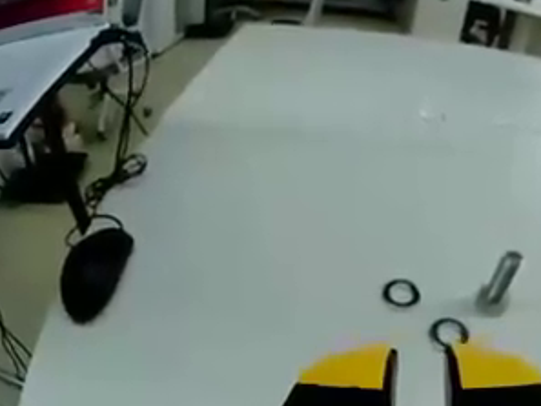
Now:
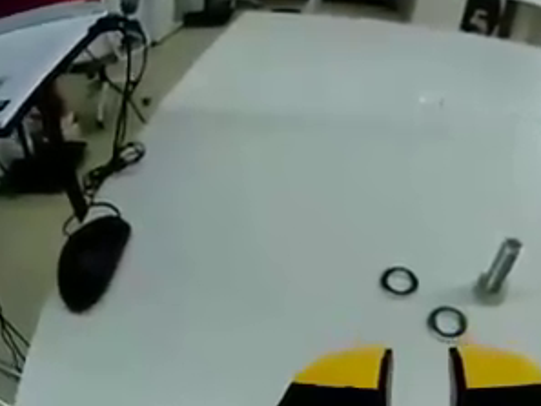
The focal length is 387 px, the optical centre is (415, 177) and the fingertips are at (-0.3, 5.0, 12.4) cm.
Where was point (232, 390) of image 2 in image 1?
[233, 400]
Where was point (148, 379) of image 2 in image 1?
[152, 389]
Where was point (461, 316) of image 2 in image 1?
[463, 328]
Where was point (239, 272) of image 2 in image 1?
[241, 284]
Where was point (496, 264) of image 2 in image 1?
[497, 276]
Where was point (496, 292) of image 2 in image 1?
[497, 303]
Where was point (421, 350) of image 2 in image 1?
[425, 361]
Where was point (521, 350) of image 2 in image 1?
[518, 351]
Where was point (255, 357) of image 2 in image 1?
[256, 370]
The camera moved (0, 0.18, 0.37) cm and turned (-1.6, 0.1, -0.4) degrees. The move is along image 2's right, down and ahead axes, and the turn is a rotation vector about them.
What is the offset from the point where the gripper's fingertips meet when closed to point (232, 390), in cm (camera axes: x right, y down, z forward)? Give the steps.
Match in image 1: (233, 400)
Lens distortion: too large to triangulate
Depth: about 23.6 cm
Right of the camera: about -13.9 cm
Down from the camera: about 16.1 cm
Offset = (right, down, depth) - fingertips = (-13.9, 16.1, 23.6) - (-0.3, 5.0, 12.4) = (-13.6, 11.1, 11.2) cm
Between the fingers? no
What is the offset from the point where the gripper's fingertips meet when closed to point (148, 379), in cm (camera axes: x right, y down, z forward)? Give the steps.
Match in image 1: (152, 389)
Lens distortion: too large to triangulate
Depth: about 21.7 cm
Right of the camera: about -20.9 cm
Down from the camera: about 15.8 cm
Offset = (right, down, depth) - fingertips = (-20.9, 15.8, 21.7) - (-0.3, 5.0, 12.4) = (-20.6, 10.8, 9.3) cm
Between the fingers? no
